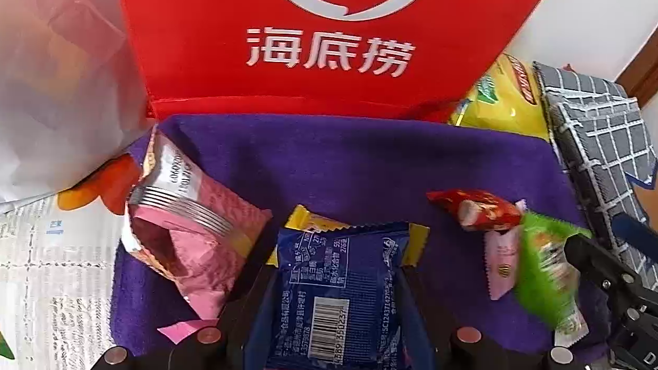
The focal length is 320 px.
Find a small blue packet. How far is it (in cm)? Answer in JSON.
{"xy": [335, 326], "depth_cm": 9.9}
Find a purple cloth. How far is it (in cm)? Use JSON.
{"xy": [356, 171], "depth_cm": 23.4}
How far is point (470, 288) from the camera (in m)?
0.213
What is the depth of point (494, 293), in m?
0.211
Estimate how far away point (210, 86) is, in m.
0.180
